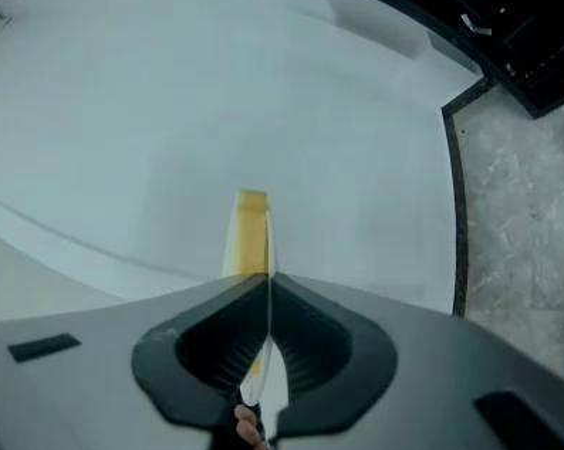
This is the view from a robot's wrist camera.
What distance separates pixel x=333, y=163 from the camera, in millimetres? about 636 mm
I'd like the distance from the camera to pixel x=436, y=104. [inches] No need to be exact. about 31 in
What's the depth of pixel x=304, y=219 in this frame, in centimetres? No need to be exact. about 59 cm
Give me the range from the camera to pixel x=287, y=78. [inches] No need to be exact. about 25 in
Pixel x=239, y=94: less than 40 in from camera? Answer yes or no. yes
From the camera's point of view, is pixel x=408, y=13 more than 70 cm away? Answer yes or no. no
